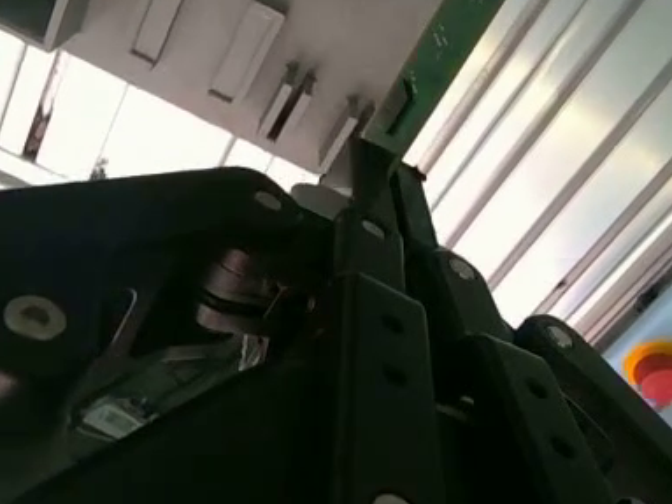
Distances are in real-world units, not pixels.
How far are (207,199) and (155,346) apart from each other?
24 mm

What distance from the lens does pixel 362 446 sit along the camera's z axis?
72 millimetres

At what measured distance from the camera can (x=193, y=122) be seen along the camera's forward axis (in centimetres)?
37.8

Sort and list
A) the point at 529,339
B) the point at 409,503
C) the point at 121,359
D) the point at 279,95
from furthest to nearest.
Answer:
the point at 279,95 → the point at 529,339 → the point at 121,359 → the point at 409,503

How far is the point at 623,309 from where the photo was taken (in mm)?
438

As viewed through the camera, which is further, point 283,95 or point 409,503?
point 283,95

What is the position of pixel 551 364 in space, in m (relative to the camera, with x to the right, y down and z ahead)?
(0.037, 0.019, 0.120)

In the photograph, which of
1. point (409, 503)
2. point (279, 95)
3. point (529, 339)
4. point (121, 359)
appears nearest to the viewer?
point (409, 503)

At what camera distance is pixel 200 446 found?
2.87 inches

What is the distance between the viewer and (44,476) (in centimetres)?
7.0

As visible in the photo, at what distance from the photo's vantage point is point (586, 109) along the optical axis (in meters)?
0.37

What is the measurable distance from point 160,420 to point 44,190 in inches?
1.47

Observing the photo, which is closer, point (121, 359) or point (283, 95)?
point (121, 359)

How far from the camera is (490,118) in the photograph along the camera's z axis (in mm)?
371

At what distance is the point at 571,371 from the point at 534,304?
33.5cm

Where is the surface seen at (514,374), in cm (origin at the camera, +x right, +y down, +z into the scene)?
(2.5, 1.7, 9.7)

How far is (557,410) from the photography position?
0.09 m

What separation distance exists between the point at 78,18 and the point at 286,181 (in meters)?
0.14

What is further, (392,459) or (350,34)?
(350,34)

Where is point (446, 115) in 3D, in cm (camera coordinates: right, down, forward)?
(5.9, -7.4, 37.1)

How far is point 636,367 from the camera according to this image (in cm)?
41.5

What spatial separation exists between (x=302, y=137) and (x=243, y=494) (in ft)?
1.03

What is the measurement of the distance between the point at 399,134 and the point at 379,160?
1.1 centimetres
